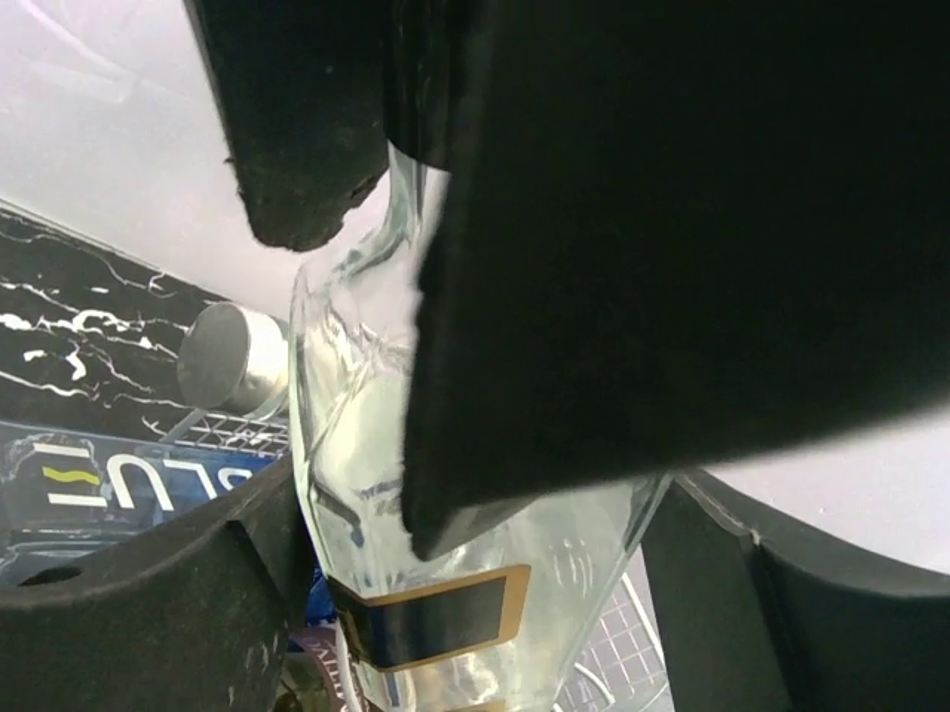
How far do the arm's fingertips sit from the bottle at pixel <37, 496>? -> about 6.1 in
